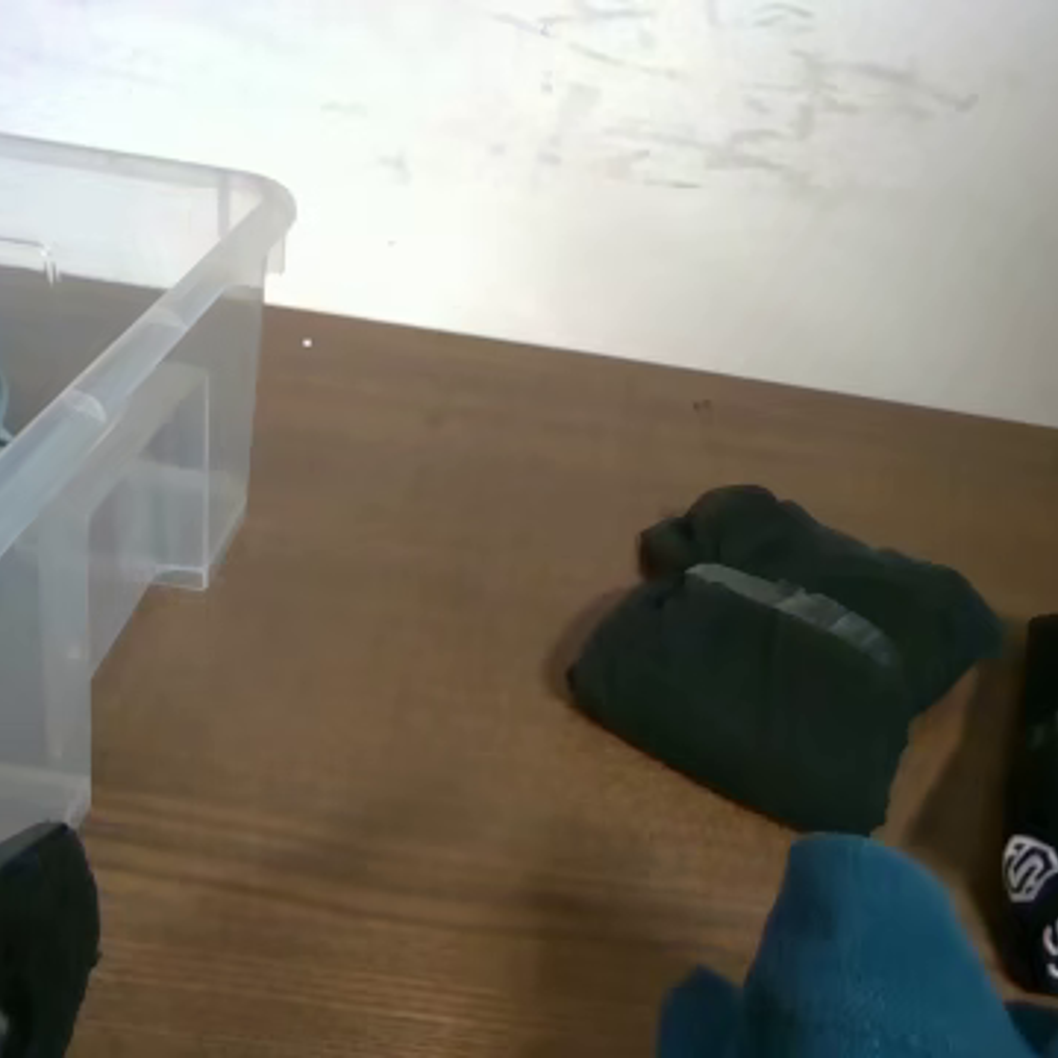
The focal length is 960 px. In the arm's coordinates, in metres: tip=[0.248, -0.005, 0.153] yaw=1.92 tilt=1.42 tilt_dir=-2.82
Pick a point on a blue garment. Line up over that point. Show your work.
Blue garment: at (865, 983)
Spot straight below the gripper: below the image
Gap right in the image ≈ 0.062 m
Gap up in the image ≈ 0.030 m
Image right, in the arm's axes = (cos(yaw), sin(yaw)) = (cos(1.92), sin(1.92)) = (-0.342, 0.940)
Image up, in the arm's axes = (-sin(yaw), cos(yaw)) = (-0.940, -0.342)
Move = gap right · image right + gap up · image up = 0.062 · (-0.342, 0.940) + 0.030 · (-0.940, -0.342) = (-0.049, 0.048) m
Target = tip + move = (0.248, -0.005) + (-0.049, 0.048) = (0.199, 0.043) m
Length of the move = √((-0.049)² + 0.048²) = 0.069 m
Lined up before the move (within 0.02 m)? 0.069 ≥ 0.02, so no
